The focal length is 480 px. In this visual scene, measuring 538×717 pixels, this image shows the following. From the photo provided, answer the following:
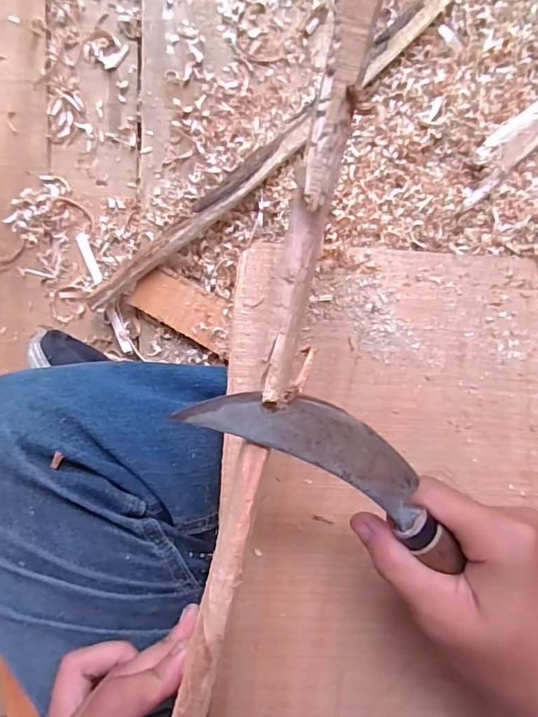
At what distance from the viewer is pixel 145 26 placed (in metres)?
0.450

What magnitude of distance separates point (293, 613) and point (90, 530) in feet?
0.402

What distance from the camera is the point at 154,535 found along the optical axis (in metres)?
0.267

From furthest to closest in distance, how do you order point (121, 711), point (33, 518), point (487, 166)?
point (487, 166), point (33, 518), point (121, 711)

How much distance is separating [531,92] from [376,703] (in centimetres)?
51.0

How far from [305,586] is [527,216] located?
15.09 inches

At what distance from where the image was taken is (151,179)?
457mm

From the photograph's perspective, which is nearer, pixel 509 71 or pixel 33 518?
pixel 33 518

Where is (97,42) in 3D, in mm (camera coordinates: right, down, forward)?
(-157, -288, 451)

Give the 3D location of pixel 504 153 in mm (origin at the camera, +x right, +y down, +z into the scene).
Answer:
(214, -185, 440)

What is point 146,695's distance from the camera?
199 millimetres

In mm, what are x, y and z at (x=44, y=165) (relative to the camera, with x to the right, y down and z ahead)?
(-211, -180, 456)

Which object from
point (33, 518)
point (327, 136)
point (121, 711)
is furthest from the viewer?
point (33, 518)

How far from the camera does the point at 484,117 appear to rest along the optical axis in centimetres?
45.1

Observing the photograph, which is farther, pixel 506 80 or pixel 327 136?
pixel 506 80

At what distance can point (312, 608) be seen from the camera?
265 millimetres

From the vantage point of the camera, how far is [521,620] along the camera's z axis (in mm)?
184

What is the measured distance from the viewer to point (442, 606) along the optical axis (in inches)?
7.66

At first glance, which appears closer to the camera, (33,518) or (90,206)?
(33,518)

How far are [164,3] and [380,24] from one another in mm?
198

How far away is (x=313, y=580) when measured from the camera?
0.269m

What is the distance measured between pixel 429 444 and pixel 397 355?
0.191 feet

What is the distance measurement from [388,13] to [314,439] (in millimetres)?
454
